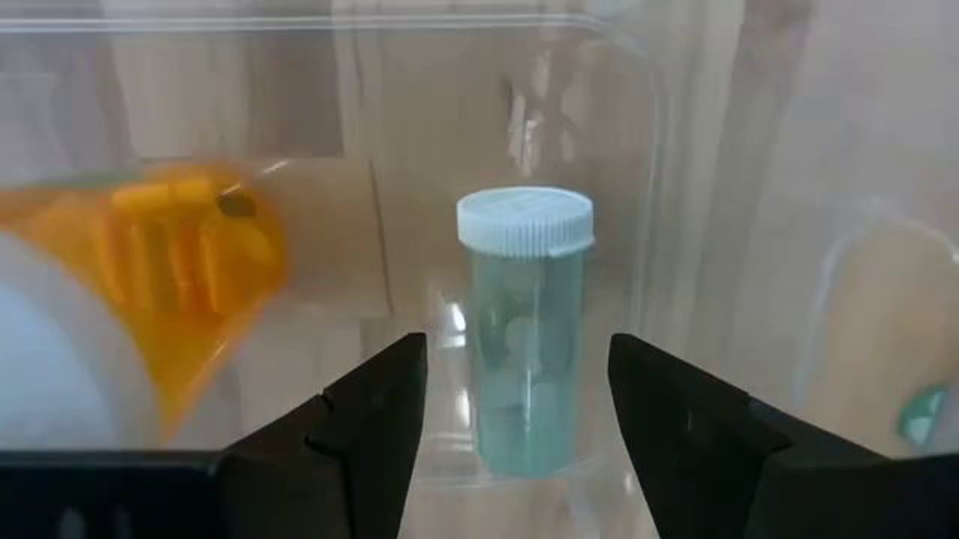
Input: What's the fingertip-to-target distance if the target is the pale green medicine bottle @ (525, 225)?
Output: 3 cm.
